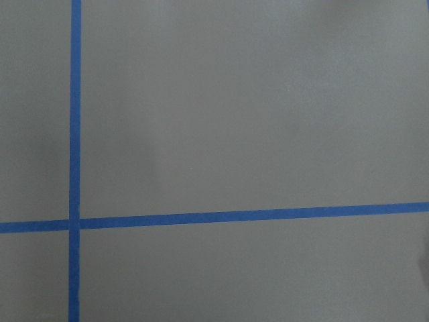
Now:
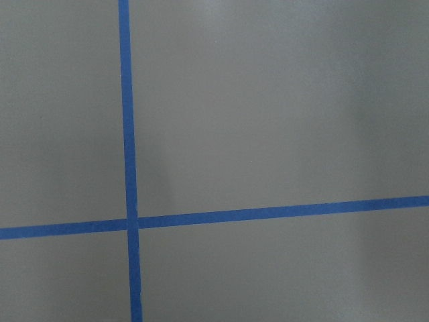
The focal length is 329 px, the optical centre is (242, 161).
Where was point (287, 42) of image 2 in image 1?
[234, 55]
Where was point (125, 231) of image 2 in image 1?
[67, 231]
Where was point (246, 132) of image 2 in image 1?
[189, 140]
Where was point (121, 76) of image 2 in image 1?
[70, 81]
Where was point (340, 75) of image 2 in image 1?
[282, 89]
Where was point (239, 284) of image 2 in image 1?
[175, 284]
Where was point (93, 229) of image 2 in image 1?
[35, 228]
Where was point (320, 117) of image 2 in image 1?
[261, 128]
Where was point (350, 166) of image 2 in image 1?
[288, 175]
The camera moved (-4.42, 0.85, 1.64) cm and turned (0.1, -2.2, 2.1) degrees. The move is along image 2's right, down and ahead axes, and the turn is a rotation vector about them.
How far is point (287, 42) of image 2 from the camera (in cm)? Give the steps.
Match in image 1: (234, 55)
Lens distortion: small
Corrected for the turn = (234, 55) rotated by (-0.1, 2.2, -2.1) degrees = (243, 56)
Parallax in x = 243 - 287 = -44 px
Pixels from centre = 243 - 242 = 1 px
Depth = (focal length * move right - pixels from centre * move ahead) / parallax = (329 * (-4.42) - 1 * 1.64) / (-44) = (-1454.18 - 1.64) / (-44) = -1455.82 / (-44) = 33.1 cm
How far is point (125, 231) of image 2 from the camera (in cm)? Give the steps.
Match in image 1: (67, 231)
Lens distortion: small
Corrected for the turn = (67, 231) rotated by (-0.1, 2.2, -2.1) degrees = (85, 236)
Parallax in x = 85 - 125 = -40 px
Pixels from centre = 85 - 242 = -157 px
Depth = (focal length * move right - pixels from centre * move ahead) / parallax = (329 * (-4.42) - (-157) * 1.64) / (-40) = (-1454.18 - (-257.48)) / (-40) = -1196.7 / (-40) = 29.9 cm
